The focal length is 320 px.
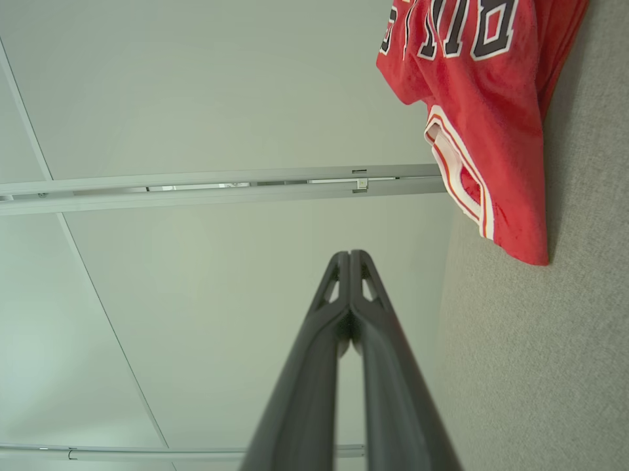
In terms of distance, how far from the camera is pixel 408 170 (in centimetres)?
71.4

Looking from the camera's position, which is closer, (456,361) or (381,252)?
(456,361)

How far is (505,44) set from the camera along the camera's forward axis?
0.556 feet

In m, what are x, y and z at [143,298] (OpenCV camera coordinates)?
(-0.467, 0.173, 0.912)

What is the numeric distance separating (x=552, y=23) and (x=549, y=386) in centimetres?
24.0

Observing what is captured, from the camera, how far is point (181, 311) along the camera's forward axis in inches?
36.22

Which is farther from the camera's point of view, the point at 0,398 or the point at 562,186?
the point at 0,398

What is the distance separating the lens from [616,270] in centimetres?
15.5

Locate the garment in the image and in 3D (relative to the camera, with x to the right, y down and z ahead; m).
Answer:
(477, 105), at (0.099, -0.080, 0.187)

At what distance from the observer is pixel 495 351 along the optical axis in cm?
29.8

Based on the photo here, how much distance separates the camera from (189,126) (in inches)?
28.36

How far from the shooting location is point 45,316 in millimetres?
968

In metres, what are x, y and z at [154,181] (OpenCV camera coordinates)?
(-0.372, -0.127, 0.775)

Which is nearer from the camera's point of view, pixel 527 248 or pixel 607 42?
pixel 607 42

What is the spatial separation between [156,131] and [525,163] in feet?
2.45

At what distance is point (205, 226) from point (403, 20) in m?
0.68

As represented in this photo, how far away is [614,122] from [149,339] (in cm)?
109.9

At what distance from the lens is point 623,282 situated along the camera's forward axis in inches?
5.95
